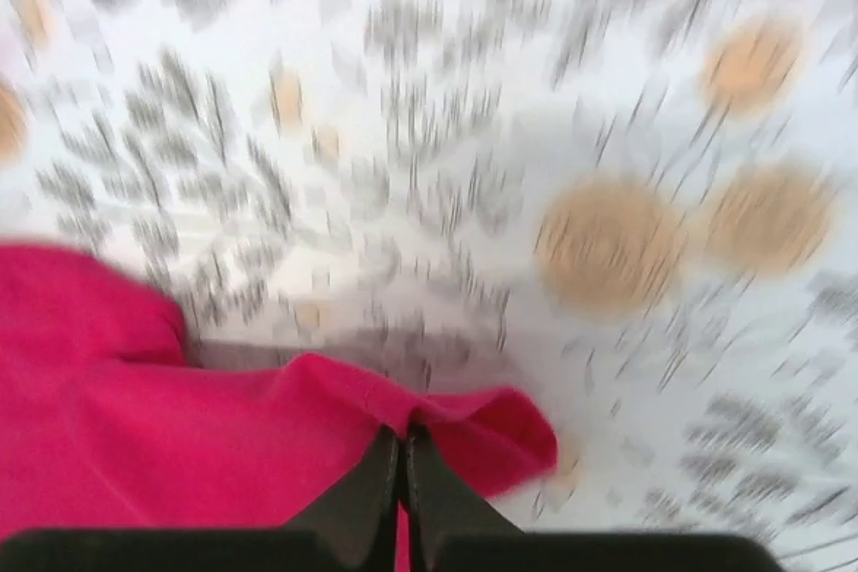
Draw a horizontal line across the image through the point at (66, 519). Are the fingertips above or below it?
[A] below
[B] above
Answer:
B
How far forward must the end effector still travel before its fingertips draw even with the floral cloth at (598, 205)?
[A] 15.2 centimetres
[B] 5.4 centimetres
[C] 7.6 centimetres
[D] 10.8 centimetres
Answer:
B
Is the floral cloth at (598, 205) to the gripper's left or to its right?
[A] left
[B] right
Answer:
B
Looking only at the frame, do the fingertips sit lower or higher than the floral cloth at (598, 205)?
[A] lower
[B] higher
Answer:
A
